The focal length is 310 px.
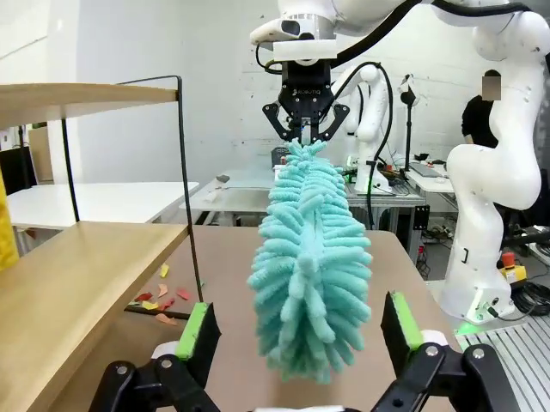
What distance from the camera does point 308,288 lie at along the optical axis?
0.138m

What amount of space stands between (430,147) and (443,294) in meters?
2.993

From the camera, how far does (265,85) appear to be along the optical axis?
306.8 cm

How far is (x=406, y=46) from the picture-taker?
2825mm

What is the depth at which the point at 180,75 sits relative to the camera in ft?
9.589

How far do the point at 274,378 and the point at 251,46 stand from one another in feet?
10.873

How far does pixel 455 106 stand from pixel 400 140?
1.036 m

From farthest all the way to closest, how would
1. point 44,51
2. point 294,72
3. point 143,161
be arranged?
point 143,161 → point 44,51 → point 294,72

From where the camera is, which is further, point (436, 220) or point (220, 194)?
point (436, 220)

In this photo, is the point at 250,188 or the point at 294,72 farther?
the point at 250,188

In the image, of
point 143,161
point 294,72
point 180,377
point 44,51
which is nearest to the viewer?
point 180,377

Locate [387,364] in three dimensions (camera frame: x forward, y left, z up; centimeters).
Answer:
(36.5, -13.9, -18.8)

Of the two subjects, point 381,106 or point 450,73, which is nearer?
point 381,106

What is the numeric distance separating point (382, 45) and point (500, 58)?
2.874 meters

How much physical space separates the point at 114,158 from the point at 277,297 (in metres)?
2.161

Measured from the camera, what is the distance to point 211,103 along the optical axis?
123.36 inches

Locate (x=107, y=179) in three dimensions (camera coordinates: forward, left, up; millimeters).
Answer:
(1845, 1163, 282)

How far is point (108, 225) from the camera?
0.411 m

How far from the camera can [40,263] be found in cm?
28.9

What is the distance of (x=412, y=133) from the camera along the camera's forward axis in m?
3.123

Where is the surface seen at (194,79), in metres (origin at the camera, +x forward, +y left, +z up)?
(3.047, 0.945, 1.552)

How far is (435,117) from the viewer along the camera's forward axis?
304.2cm

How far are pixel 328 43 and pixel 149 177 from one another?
248.6 centimetres
